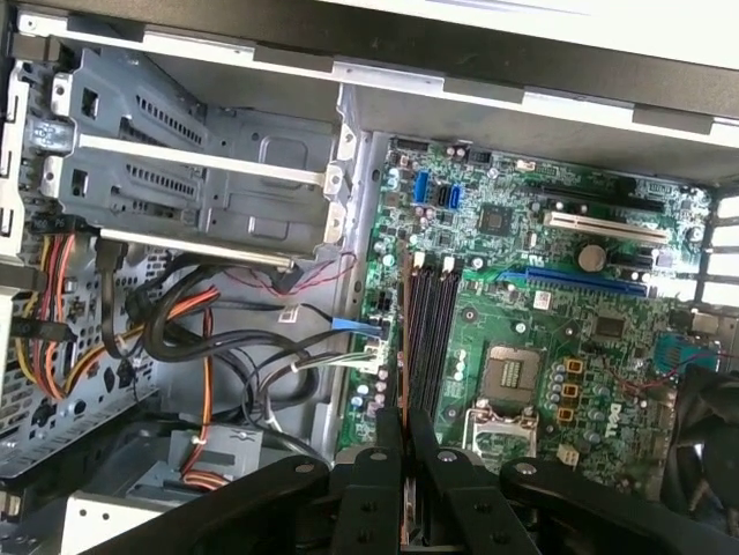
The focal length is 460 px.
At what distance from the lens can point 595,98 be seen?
0.178 metres

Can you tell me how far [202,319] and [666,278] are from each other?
34.6 cm

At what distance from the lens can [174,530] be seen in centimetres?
8.1

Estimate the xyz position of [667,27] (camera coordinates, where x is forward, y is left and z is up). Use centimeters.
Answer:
(17.4, -11.5, 9.8)

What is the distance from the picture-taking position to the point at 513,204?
0.333 m

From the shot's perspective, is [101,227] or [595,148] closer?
[101,227]

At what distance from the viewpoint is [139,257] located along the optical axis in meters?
0.296

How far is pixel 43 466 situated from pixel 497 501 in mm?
233

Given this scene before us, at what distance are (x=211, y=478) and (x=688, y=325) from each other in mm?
347

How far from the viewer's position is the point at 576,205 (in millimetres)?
328

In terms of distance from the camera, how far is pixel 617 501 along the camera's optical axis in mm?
91

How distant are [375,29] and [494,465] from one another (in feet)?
1.003

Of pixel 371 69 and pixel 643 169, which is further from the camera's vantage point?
pixel 643 169

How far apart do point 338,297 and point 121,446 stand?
17.3 centimetres

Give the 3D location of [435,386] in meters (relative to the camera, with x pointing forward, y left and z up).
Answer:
(0.335, -0.048, -0.077)

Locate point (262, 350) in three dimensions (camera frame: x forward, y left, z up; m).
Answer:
(0.344, 0.081, -0.052)

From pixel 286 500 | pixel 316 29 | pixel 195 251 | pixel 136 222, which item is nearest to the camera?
pixel 286 500

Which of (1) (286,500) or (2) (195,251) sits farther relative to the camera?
(2) (195,251)

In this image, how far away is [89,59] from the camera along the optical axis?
0.649 feet

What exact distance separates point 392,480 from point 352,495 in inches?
0.52

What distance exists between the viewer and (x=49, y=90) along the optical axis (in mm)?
192

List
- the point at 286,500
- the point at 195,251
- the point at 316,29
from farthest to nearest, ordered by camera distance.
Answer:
1. the point at 195,251
2. the point at 316,29
3. the point at 286,500

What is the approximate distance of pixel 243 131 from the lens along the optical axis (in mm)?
345
